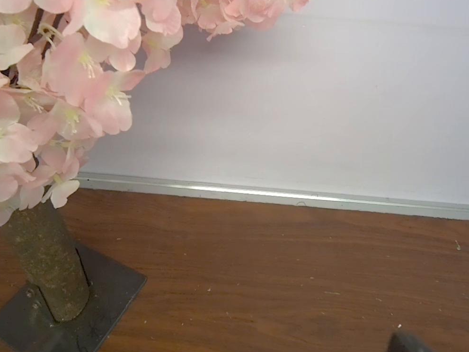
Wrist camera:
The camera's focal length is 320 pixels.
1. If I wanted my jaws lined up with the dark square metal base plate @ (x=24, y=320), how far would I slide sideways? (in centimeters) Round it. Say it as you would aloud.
Left twenty-five centimetres.
